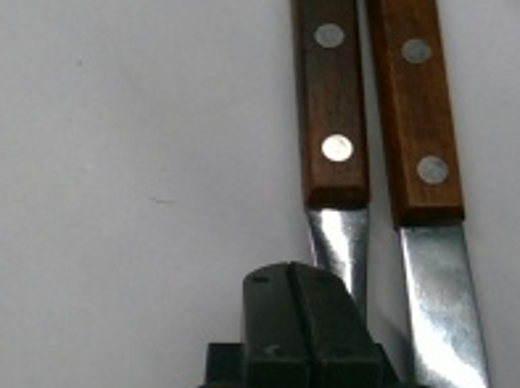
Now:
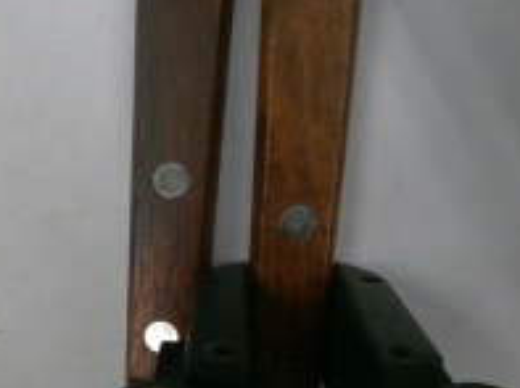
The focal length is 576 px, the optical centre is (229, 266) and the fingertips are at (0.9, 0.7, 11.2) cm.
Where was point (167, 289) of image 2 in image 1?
[338, 110]
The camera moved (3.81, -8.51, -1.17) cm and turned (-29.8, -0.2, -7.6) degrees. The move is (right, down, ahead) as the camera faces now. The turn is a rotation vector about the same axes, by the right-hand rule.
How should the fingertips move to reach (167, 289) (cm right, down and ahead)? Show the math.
Match in image 1: (338, 110)
Lens distortion: small
Without the rotation = (338, 110) rotated by (29.8, 0.2, 7.6) degrees = (430, -282)
Shift in y = -282 - 289 = -571 px
Pixels from centre = -282 - 266 = -548 px
Depth = (focal length * move down - pixels from centre * move ahead) / shift = (576 * (-8.51) - (-548) * (-1.17)) / (-571) = (-4901.76 - 641.16) / (-571) = -5542.92 / (-571) = 9.7 cm
Right of the camera = (x - centre x) * depth / focal length = (167 - 229) * 9.7 / 576 = -1.0 cm
Down from the camera = (y - centre y) * depth / focal length = (289 - 266) * 9.7 / 576 = 0.4 cm
Offset = (right, down, depth) - fingertips = (-1.0, 0.4, 9.7) - (0.9, 0.7, 11.2) = (-1.9, -0.3, -1.5) cm
Would the fingertips close on that exact spot? yes
